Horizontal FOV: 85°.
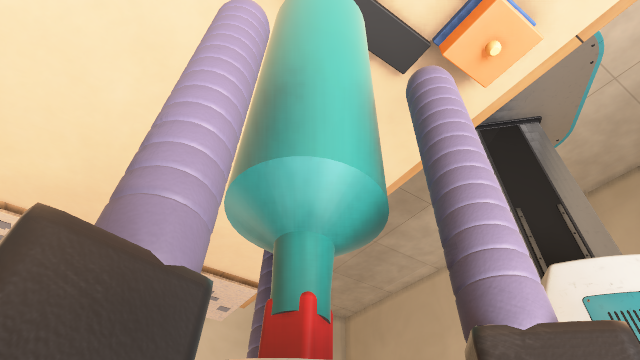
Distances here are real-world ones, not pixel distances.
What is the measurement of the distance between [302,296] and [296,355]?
1.3 cm

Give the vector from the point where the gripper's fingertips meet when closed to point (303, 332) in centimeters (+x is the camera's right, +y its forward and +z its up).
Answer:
(-0.5, -5.8, -6.8)

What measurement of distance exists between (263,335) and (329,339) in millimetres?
16

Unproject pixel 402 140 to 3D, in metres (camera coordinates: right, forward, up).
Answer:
(0.132, 0.558, 0.063)

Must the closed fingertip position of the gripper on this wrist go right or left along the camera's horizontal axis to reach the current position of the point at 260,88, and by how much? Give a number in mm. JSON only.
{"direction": "left", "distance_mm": 24}

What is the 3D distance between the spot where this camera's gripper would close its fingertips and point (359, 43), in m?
0.036

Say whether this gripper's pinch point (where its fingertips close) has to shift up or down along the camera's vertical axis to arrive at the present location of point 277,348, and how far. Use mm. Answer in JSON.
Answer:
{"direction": "down", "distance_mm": 72}

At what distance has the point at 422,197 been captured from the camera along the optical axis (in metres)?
1.805

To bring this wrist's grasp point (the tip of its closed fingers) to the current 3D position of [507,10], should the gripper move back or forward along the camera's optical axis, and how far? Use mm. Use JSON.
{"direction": "forward", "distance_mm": 230}

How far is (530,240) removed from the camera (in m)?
0.836

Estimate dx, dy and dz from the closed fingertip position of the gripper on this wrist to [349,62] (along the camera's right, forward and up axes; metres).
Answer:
(0.010, -0.002, 0.011)

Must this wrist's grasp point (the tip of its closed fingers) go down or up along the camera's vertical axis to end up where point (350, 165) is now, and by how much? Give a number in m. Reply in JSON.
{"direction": "down", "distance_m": 0.030}

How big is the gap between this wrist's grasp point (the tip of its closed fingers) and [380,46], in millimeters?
335

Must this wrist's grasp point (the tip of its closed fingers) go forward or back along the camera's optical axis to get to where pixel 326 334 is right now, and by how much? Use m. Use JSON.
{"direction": "back", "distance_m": 0.052}

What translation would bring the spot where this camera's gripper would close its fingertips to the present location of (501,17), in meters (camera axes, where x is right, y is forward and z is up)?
(0.192, 0.235, 0.139)

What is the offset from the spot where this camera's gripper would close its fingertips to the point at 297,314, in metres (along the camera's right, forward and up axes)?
(-0.007, -0.055, -0.065)

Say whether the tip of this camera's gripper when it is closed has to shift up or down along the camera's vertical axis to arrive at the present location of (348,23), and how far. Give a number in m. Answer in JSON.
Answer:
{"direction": "up", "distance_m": 0.037}

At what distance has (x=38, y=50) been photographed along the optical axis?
46.6 cm

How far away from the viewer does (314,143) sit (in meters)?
0.096

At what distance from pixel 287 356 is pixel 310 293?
15 mm
